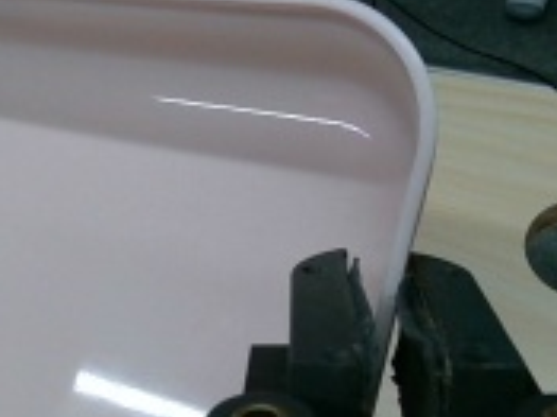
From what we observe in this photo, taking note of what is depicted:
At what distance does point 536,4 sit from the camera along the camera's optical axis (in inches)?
49.86

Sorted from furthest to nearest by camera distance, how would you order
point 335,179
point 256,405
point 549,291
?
1. point 549,291
2. point 335,179
3. point 256,405

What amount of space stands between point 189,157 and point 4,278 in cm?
6.2

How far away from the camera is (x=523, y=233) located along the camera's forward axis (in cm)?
28.4

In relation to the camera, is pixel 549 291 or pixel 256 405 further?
pixel 549 291

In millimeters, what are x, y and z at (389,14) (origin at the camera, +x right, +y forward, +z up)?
(221, 1383, 379)

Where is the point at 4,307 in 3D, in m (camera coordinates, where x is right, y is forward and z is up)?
(-0.074, 0.191, -0.027)

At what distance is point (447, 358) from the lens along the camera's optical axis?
0.249ft

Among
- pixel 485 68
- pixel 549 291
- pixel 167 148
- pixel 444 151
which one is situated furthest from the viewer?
pixel 485 68

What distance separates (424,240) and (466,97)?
87mm

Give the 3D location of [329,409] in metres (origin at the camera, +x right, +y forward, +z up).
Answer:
(0.006, 0.076, -0.023)

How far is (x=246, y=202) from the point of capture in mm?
178

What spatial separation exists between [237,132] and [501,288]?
0.472ft

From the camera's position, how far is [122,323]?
0.179 m

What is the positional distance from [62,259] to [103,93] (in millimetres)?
47

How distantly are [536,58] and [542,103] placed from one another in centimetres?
98.7

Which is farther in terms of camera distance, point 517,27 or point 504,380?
point 517,27

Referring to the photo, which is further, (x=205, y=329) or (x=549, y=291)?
(x=549, y=291)

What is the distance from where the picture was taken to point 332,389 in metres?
0.076

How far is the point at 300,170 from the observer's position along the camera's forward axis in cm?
17.4

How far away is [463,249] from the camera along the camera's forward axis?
0.285 meters

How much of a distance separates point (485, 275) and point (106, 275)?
0.159m

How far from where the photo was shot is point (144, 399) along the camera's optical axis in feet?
0.559
